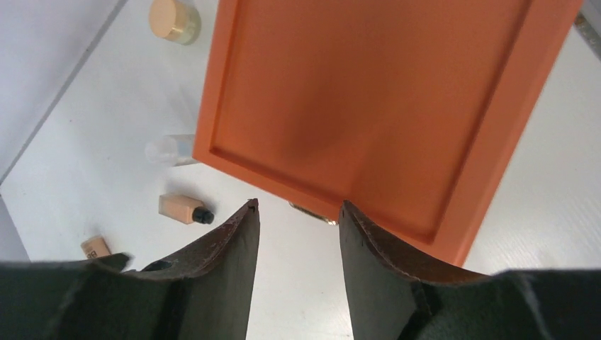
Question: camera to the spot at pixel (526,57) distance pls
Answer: That's 0.115 meters.

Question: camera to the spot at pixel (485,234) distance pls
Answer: That's 0.321 meters.

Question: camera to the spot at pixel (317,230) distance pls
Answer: That's 0.405 meters.

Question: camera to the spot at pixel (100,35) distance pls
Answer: That's 0.550 meters.

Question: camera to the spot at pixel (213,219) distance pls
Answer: That's 0.468 meters.

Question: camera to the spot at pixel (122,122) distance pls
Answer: That's 0.550 meters.

